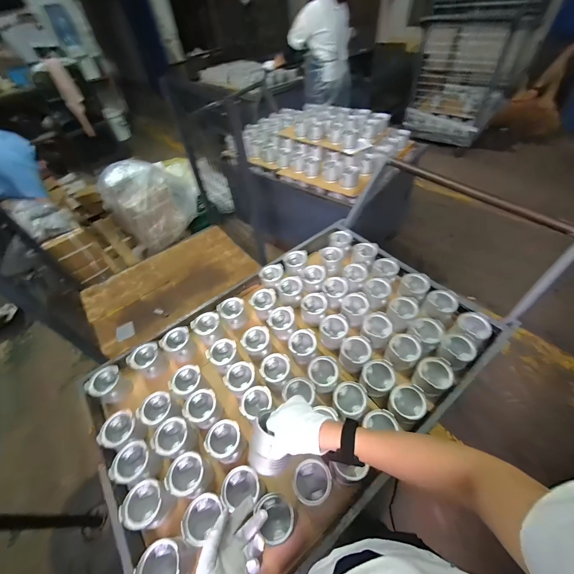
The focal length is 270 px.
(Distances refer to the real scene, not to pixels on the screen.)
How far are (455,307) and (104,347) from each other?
1.595 meters

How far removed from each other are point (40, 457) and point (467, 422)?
206.1 cm

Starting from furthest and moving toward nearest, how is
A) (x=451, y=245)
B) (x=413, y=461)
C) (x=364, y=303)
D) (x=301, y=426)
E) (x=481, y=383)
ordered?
1. (x=451, y=245)
2. (x=481, y=383)
3. (x=364, y=303)
4. (x=301, y=426)
5. (x=413, y=461)

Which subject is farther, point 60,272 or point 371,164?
point 60,272

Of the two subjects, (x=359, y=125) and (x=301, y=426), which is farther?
(x=359, y=125)

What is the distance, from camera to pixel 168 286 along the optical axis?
1694 millimetres

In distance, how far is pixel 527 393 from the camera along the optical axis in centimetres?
132.2

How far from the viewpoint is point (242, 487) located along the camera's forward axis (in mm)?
633

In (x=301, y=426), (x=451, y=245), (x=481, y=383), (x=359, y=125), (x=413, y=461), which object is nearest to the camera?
(x=413, y=461)

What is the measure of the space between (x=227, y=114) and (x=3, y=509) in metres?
1.952

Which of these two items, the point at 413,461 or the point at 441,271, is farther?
the point at 441,271

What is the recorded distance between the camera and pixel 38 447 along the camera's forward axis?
1.358 meters

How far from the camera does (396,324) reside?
0.850m

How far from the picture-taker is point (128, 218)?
1.857m

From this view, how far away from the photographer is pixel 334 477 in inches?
26.37

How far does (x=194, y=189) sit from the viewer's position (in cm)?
206.1

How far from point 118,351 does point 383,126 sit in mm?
1788

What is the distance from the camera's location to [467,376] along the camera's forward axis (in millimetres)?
739

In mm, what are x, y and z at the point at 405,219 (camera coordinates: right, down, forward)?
(774, -440, 1767)

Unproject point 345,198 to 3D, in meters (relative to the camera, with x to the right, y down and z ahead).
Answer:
(0.287, -0.430, 1.315)

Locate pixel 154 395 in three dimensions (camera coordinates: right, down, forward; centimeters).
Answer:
(-36.2, 29.7, 74.2)

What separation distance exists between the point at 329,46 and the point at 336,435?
2.485 metres

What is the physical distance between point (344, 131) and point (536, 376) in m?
1.557
